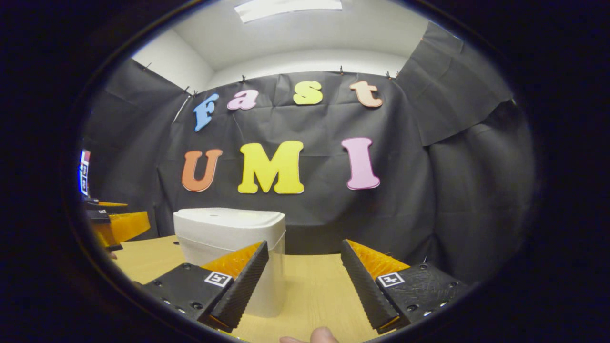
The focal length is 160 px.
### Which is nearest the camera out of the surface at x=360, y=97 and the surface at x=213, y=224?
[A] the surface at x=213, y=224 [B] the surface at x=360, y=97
A

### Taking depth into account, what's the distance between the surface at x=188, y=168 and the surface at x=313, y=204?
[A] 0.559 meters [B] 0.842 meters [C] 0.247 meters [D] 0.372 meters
B

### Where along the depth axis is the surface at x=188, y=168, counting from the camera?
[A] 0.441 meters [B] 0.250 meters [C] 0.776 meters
C

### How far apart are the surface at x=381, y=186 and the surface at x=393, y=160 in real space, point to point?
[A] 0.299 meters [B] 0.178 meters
B

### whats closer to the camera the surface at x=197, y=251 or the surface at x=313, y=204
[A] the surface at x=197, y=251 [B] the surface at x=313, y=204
A

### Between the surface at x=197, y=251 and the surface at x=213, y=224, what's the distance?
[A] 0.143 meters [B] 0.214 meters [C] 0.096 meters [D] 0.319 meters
C

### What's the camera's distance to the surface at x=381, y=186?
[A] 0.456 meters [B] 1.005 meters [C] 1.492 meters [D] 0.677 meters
D

